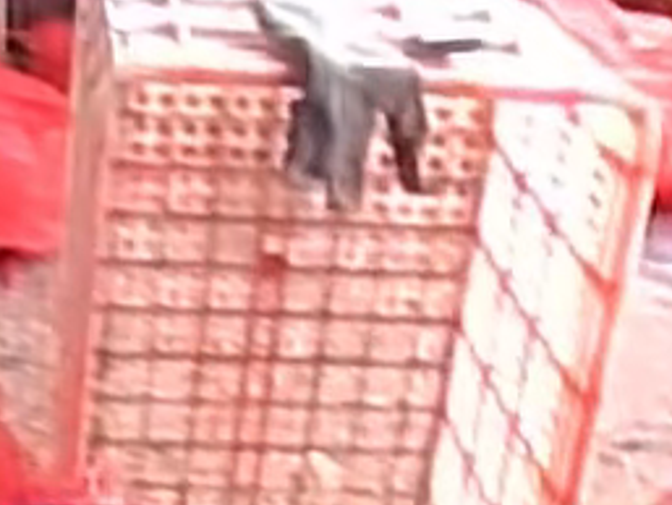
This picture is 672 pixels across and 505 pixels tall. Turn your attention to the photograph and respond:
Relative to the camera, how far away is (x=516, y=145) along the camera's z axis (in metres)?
1.326

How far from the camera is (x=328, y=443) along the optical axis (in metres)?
1.471

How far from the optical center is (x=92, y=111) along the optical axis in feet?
3.623

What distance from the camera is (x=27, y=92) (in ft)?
7.427

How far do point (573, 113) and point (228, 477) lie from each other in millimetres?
486

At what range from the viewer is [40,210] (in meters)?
1.911

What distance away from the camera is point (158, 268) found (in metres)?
1.386

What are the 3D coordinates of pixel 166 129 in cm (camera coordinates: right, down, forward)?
(-13.2, -9.6, 133.7)

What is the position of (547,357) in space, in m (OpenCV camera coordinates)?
(0.143, 0.072, 1.214)

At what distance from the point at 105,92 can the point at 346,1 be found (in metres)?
0.227

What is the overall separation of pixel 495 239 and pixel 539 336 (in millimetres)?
137

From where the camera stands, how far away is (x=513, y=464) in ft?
4.249

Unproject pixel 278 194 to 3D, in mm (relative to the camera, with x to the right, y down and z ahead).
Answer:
(-46, -46, 1376)

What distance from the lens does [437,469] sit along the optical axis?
1456 mm

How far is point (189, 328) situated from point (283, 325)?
79mm

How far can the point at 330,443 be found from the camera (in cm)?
146.9
